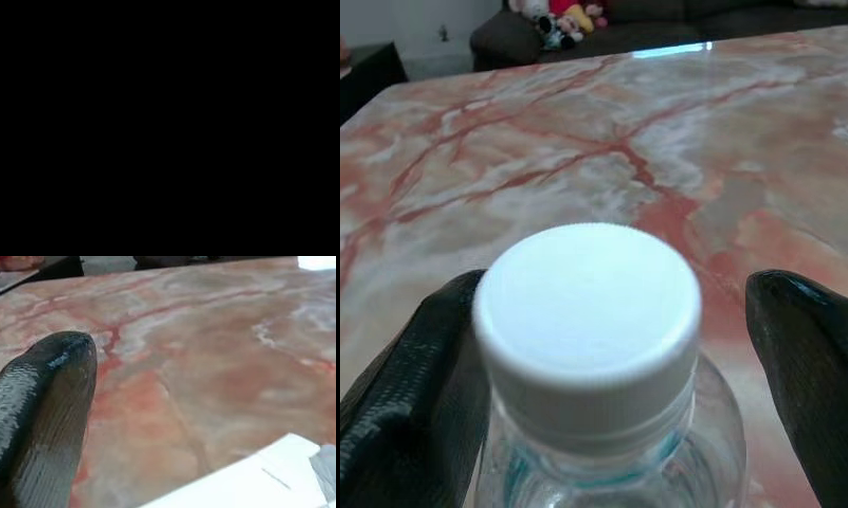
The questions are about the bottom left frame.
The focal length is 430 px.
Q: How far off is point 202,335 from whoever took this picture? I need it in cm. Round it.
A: ~49 cm
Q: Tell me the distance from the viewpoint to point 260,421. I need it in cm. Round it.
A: ~33 cm
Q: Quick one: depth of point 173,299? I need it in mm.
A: ~631 mm
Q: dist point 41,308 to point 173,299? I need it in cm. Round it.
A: ~24 cm
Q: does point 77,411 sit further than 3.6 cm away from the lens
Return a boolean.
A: true
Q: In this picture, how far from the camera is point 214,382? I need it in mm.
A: ~390 mm
